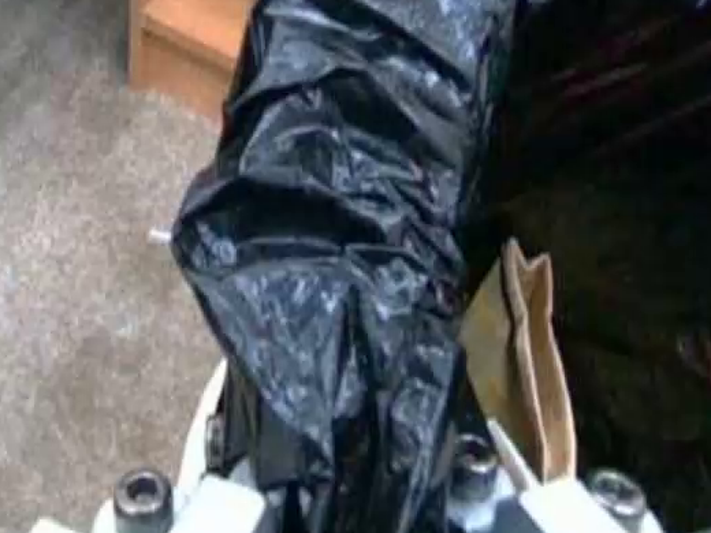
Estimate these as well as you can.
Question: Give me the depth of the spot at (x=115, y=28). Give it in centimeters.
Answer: That's 69.2 cm.

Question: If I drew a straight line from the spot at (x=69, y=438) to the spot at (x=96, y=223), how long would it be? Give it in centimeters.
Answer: Around 15.9 cm.

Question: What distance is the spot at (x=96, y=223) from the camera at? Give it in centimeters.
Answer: Estimated at 54.9 cm.

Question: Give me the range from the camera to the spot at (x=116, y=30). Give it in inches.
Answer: Approximately 27.2 in.

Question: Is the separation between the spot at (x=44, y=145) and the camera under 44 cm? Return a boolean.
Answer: False

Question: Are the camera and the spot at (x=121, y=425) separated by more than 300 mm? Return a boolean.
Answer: True

